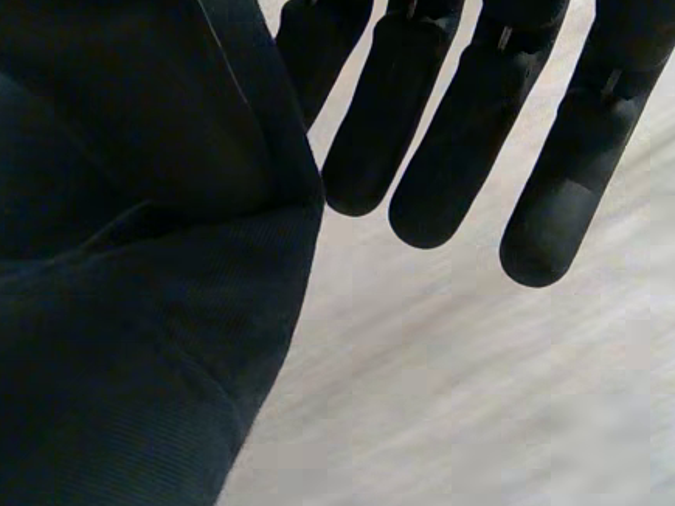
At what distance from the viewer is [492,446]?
1.523 ft

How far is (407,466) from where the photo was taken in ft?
1.55

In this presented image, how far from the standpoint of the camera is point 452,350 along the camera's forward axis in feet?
1.63

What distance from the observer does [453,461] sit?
468 mm

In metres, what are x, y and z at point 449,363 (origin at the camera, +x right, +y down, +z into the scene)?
(0.091, 0.090, 0.494)

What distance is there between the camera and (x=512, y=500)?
1.470 feet

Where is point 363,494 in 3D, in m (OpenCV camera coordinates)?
(0.021, 0.188, 0.473)

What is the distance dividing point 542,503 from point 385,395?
0.14 m

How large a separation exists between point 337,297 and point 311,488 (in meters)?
0.16

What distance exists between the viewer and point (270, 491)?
48.9cm

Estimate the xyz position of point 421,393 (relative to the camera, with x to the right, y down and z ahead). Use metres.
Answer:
(0.068, 0.114, 0.492)

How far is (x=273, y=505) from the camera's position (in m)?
0.48

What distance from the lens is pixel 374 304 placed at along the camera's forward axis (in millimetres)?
528

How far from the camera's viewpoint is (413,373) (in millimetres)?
499
